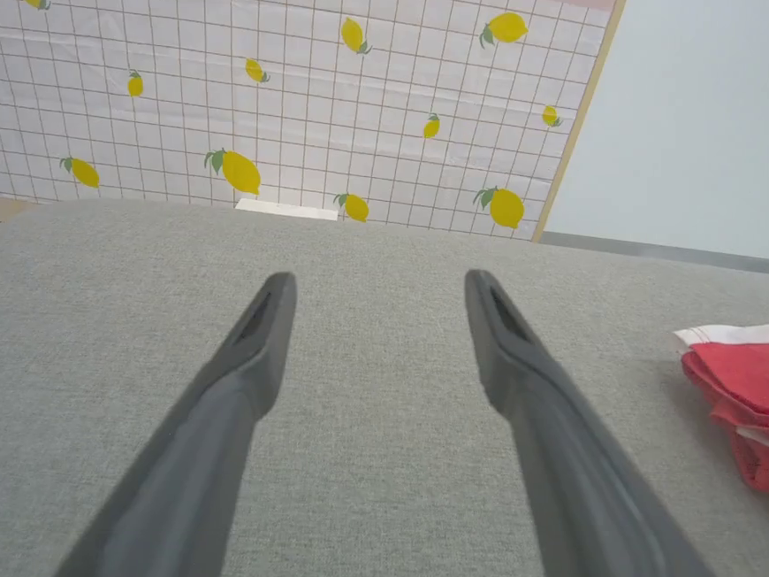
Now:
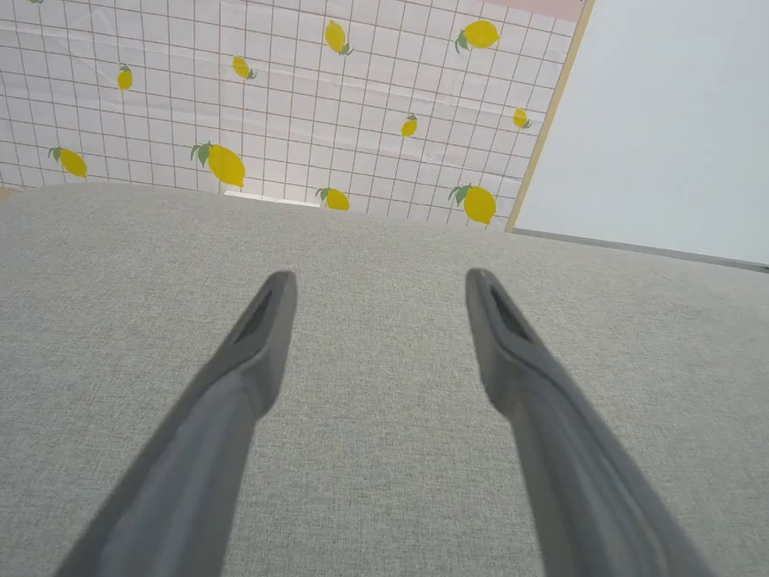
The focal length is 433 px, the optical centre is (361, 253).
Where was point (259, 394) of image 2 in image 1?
on the gripper
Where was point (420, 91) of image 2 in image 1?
[442, 90]
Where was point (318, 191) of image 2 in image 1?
[336, 197]
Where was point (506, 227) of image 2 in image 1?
[534, 231]
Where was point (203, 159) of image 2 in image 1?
[217, 167]
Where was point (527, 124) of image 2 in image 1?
[557, 122]
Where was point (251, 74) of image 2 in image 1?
[265, 77]
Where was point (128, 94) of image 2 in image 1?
[139, 101]
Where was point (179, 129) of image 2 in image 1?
[192, 136]
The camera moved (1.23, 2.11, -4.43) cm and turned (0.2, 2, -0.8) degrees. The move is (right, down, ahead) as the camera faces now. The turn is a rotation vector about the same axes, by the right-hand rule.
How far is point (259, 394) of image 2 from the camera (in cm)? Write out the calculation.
Same point in image 1: it moves with the camera, so can't triangulate
Depth ≈ 8.5 cm
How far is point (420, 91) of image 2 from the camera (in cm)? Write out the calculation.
Same point in image 1: (442, 90)
Lens distortion: small
With the camera's turn undone = (442, 90) rotated by (-0.2, -2, 0.8) degrees = (429, 94)
Shift in x = 429 - 420 = 9 px, too small to triangulate
Depth ≈ 90.2 cm
